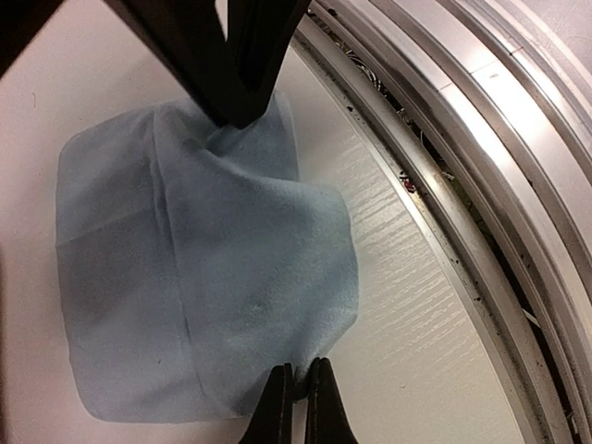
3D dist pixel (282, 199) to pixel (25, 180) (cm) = 15
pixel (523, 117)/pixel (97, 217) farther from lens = pixel (97, 217)
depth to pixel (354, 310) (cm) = 10
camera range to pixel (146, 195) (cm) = 12
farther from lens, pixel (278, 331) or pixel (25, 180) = pixel (25, 180)
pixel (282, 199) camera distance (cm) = 11
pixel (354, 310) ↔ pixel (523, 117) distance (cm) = 10
